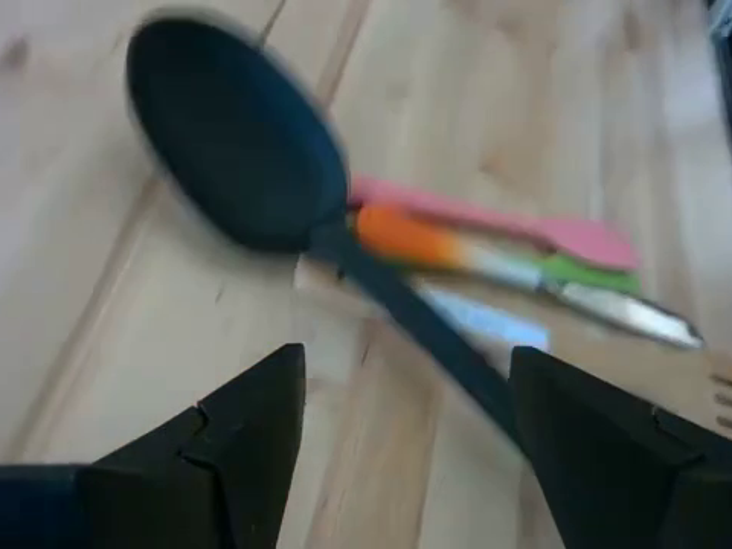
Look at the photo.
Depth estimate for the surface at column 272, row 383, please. The depth is 84 mm.
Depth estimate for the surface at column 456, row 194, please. The depth is 266 mm.
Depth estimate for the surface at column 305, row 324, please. The depth is 204 mm.
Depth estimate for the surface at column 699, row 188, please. The depth is 366 mm.
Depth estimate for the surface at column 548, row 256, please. The depth is 271 mm.
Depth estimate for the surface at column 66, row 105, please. The depth is 200 mm.
